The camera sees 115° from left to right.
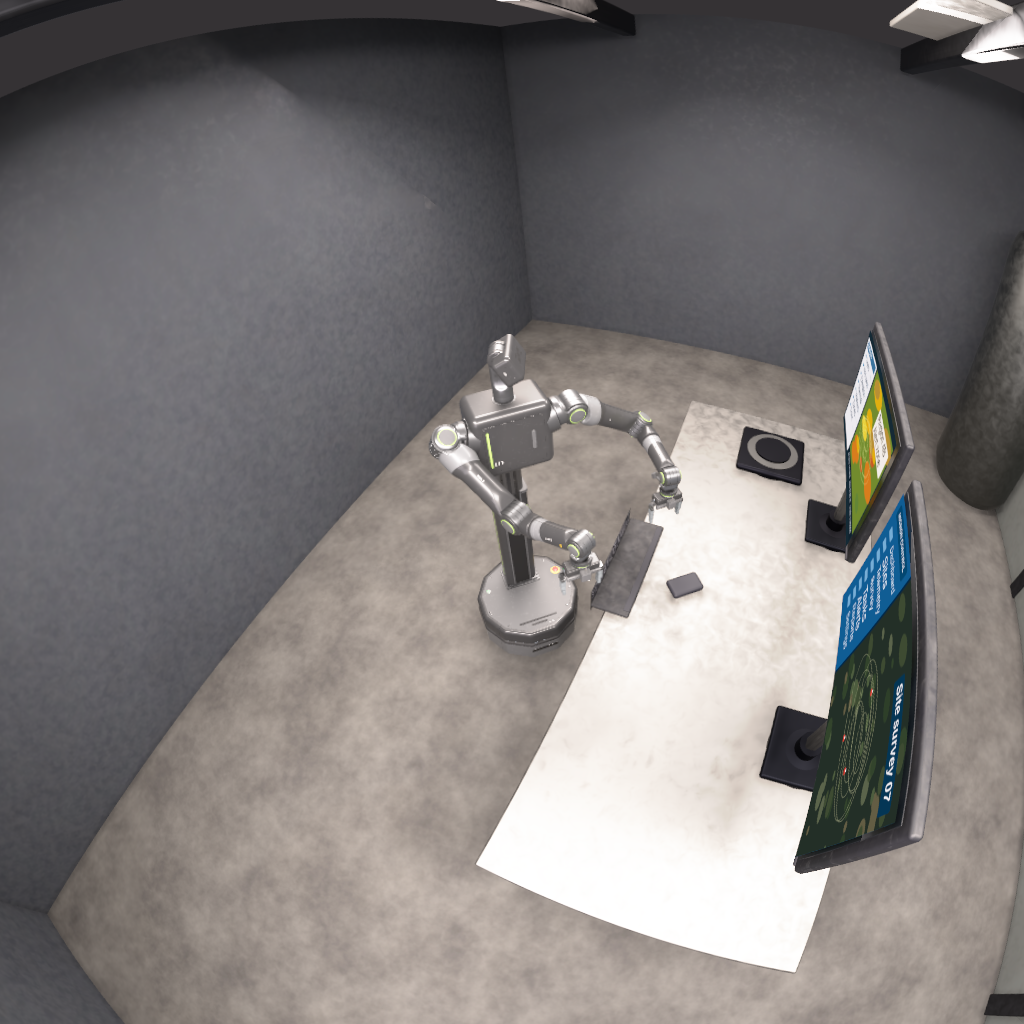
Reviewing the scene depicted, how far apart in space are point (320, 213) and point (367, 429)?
1555 mm

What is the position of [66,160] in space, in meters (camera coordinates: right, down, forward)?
(-1.811, -1.429, 1.130)

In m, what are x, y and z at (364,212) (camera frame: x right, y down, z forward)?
(-0.949, -1.926, 2.789)

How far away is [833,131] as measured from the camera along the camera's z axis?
261.7 centimetres

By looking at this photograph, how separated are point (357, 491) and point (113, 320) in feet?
7.119

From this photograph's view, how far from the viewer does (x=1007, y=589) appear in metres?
2.353

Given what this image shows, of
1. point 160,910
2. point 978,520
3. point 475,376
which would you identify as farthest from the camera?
point 475,376

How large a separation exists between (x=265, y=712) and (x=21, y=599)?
4.850 ft

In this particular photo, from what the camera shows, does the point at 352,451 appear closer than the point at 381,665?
No

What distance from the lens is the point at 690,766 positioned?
4.806 ft

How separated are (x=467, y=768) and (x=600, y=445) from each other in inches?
97.23

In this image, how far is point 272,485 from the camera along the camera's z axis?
2853mm

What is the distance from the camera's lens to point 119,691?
2.067 m

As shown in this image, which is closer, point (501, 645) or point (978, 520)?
point (501, 645)

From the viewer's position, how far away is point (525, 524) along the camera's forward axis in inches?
63.17

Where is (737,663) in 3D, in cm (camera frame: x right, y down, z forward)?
(83.3, 55.9, 169.7)

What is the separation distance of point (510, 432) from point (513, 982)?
2253 mm

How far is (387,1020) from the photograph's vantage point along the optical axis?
136.2cm

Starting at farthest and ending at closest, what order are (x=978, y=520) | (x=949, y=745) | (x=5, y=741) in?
(x=978, y=520), (x=949, y=745), (x=5, y=741)

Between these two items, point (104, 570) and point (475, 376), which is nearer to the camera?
point (104, 570)

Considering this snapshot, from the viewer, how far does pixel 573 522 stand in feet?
10.680

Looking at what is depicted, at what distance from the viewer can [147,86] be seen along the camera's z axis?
1262 millimetres

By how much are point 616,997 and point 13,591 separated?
10.237 ft
